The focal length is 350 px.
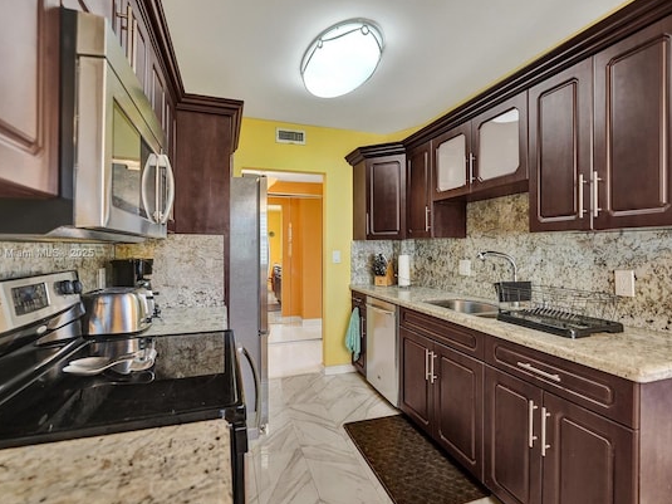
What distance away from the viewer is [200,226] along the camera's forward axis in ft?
7.19

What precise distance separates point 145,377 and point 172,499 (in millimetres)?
565

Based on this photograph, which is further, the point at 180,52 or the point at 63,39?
the point at 180,52

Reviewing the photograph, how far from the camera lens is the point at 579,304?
1915mm

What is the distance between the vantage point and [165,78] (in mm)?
1804

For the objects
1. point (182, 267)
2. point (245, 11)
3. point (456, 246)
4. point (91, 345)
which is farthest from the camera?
point (456, 246)

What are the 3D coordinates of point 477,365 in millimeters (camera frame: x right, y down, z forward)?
(748, 596, 1863)

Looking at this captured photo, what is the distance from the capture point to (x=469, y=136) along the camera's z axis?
245 centimetres

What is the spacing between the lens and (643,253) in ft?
5.38

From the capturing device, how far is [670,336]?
1.49 metres

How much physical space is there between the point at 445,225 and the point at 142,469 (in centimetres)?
271

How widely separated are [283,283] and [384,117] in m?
3.55

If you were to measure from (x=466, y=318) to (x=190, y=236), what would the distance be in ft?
5.65

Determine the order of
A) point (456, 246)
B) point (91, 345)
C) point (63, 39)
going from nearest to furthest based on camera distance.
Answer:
point (63, 39) < point (91, 345) < point (456, 246)

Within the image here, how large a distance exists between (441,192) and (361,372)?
1.95 metres

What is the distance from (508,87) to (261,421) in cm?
265

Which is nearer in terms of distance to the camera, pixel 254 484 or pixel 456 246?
pixel 254 484

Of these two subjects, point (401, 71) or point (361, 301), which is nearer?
point (401, 71)

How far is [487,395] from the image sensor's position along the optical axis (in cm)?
179

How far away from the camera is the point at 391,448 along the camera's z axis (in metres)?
2.30

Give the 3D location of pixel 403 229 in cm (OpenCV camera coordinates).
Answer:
(63, -21, 329)

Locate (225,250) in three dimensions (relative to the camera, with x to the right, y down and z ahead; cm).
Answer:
(-72, -1, 231)

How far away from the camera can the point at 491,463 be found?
1.75m
